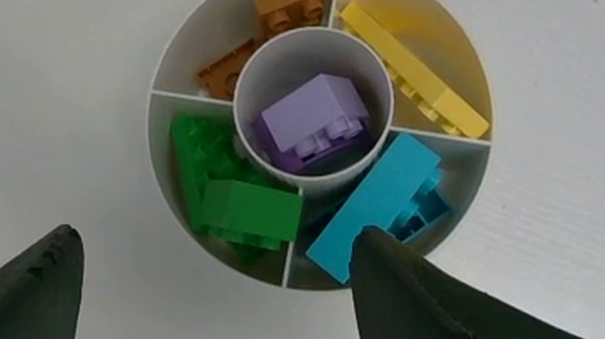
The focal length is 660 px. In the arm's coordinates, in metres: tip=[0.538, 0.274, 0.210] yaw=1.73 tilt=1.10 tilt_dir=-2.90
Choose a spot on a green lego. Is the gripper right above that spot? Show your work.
Green lego: at (255, 215)
Where the gripper would land: (265, 271)
Gap right in the picture: about -0.003 m
Gap up in the picture: about 0.022 m
Picture right, in the arm's axes = (cos(yaw), sin(yaw)) = (cos(1.73), sin(1.73)) = (-0.159, 0.987)
Picture up, in the arm's axes = (-sin(yaw), cos(yaw)) = (-0.987, -0.159)
Move = gap right * picture right + gap up * picture up = -0.003 * (-0.159, 0.987) + 0.022 * (-0.987, -0.159) = (-0.021, -0.006) m
Target = tip + move = (0.538, 0.274) + (-0.021, -0.006) = (0.517, 0.268) m
Length of the move = sqrt((-0.021)^2 + (-0.006)^2) = 0.022 m
Lined up (within 0.02 m)? 0.022 >= 0.02, so no
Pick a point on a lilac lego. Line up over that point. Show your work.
Lilac lego: at (321, 118)
Where the gripper would land: (265, 271)
Gap right in the picture: about 0.026 m
Gap up in the picture: about 0.059 m
Picture right, in the arm's axes = (cos(yaw), sin(yaw)) = (cos(1.73), sin(1.73)) = (-0.159, 0.987)
Picture up, in the arm's axes = (-sin(yaw), cos(yaw)) = (-0.987, -0.159)
Move = gap right * picture right + gap up * picture up = 0.026 * (-0.159, 0.987) + 0.059 * (-0.987, -0.159) = (-0.062, 0.016) m
Target = tip + move = (0.538, 0.274) + (-0.062, 0.016) = (0.476, 0.290) m
Length of the move = sqrt((-0.062)^2 + 0.016^2) = 0.064 m
Lined up before moving (within 0.02 m)? 0.064 >= 0.02, so no
